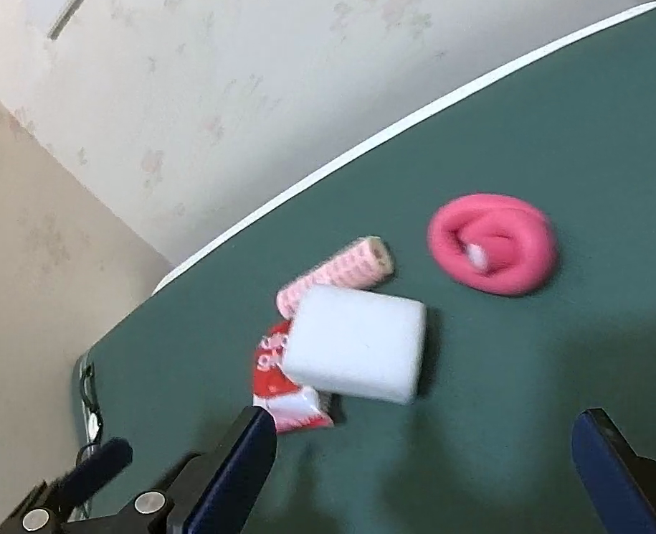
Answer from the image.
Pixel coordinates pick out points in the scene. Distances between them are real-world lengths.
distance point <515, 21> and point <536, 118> 28.9 cm
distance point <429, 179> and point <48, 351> 51.1 cm
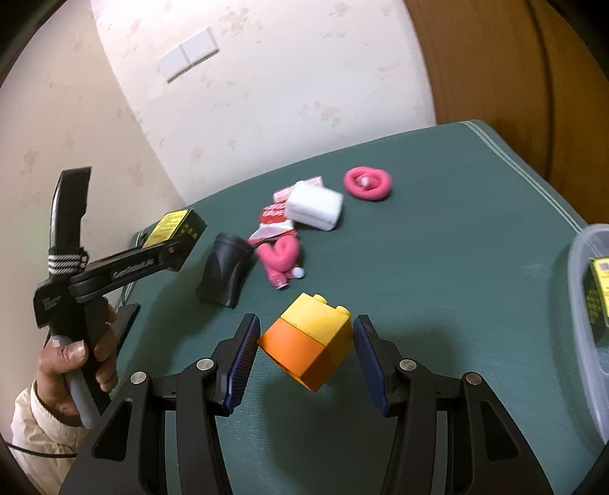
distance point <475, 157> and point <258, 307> 35.6 cm
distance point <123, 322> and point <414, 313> 38.2 cm
